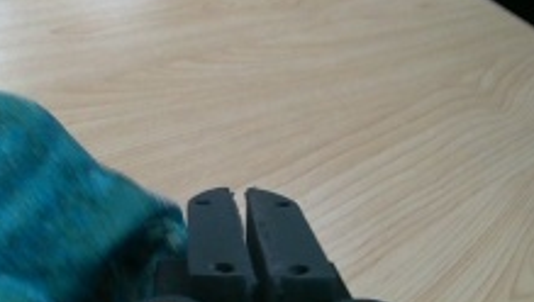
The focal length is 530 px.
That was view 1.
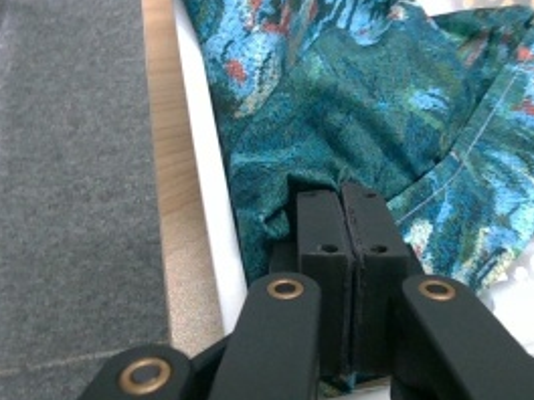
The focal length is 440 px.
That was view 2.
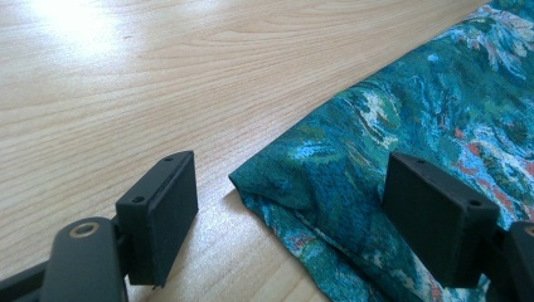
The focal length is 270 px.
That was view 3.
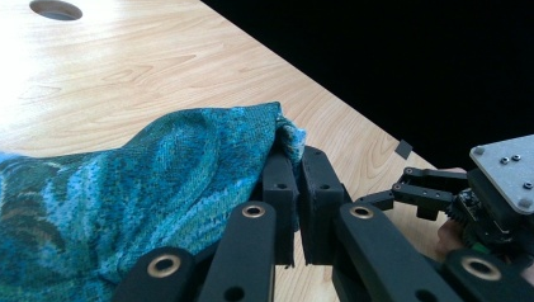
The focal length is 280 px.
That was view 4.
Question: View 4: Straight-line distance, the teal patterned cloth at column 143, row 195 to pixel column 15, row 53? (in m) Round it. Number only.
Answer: 0.28

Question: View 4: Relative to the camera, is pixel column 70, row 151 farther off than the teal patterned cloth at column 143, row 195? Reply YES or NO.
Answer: YES

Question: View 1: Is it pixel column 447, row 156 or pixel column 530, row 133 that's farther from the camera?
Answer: pixel column 530, row 133

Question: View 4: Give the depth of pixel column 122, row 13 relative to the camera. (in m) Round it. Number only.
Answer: 0.37

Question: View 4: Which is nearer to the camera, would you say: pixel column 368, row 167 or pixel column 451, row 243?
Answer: pixel column 451, row 243

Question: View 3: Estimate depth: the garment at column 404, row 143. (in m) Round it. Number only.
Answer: 0.13

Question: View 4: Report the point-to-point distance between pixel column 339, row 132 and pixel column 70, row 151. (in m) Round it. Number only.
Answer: 0.30

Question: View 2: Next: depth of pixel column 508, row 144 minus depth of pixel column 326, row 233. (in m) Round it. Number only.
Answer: 0.07

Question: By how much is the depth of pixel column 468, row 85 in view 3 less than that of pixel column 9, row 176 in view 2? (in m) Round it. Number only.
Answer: 0.76

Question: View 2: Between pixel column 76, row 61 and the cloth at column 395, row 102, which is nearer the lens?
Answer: cloth at column 395, row 102

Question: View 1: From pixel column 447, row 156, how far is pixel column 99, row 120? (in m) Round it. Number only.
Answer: 0.23

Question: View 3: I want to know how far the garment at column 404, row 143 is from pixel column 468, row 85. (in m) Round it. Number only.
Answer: 0.09

